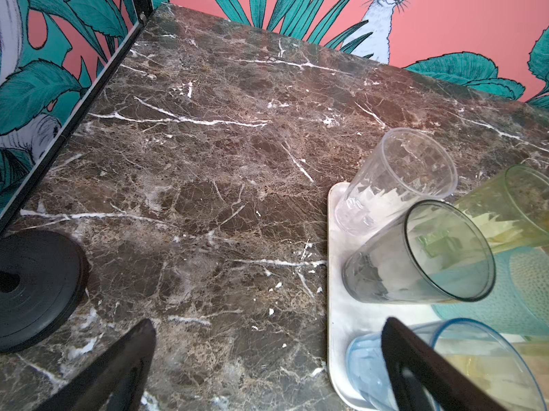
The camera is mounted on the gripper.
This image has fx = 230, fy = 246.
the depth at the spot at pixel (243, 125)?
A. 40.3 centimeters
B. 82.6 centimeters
A
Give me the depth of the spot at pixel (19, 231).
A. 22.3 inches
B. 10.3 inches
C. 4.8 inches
B
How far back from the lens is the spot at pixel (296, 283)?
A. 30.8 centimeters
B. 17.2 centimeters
A
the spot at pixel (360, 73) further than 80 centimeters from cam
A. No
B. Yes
A
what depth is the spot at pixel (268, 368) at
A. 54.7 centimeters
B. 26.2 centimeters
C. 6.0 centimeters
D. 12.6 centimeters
B
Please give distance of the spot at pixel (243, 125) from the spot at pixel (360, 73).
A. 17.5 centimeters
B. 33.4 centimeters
B
